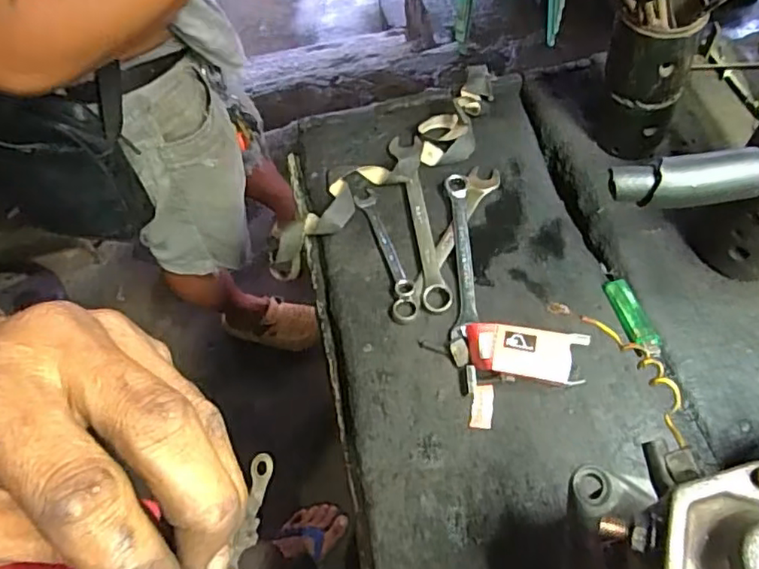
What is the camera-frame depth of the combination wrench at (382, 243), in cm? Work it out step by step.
Opposite edges: (361, 189), (408, 298)
Real span across the line of sight ≈ 12.3 cm
Apparent span = √((408 - 361)² + (298 - 189)²) = 119 px
Focal length ≈ 580 px
Depth = focal length × real span / apparent span = 580 × 12.3 / 119 = 59.9 cm
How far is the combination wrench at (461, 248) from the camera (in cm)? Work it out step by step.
Opposite edges: (457, 174), (464, 337)
Real span across the line of sight ≈ 16.4 cm
Apparent span = √((464 - 457)² + (337 - 174)²) = 163 px
Depth = focal length × real span / apparent span = 580 × 16.4 / 163 = 58.4 cm
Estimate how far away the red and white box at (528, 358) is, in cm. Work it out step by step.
Opposite edges: (451, 343), (573, 359)
Real span across the line of sight ≈ 10.7 cm
Apparent span = √((573 - 451)² + (359 - 343)²) = 123 px
Depth = focal length × real span / apparent span = 580 × 10.7 / 123 = 50.5 cm
